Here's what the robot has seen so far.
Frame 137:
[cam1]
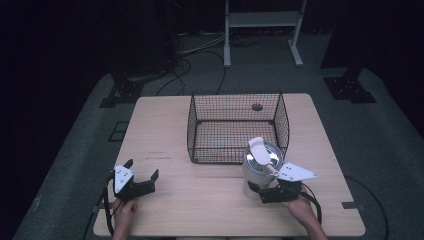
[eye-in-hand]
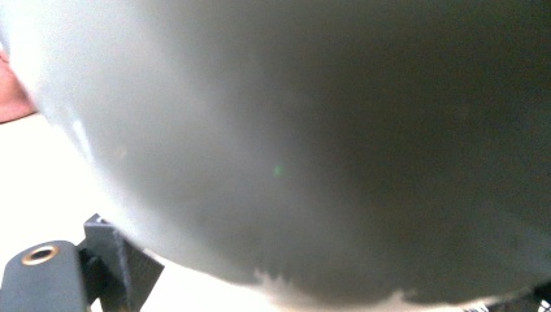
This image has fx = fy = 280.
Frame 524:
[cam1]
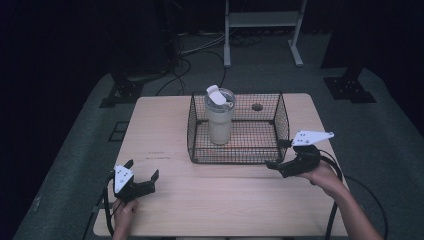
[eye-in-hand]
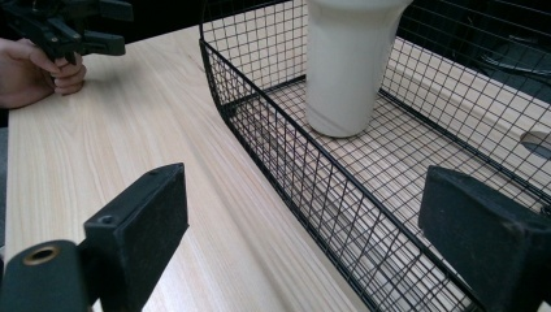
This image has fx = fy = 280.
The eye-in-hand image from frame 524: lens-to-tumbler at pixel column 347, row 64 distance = 0.253m
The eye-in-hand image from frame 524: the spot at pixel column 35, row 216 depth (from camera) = 0.269m
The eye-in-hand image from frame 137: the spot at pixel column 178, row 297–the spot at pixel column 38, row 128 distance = 0.291m
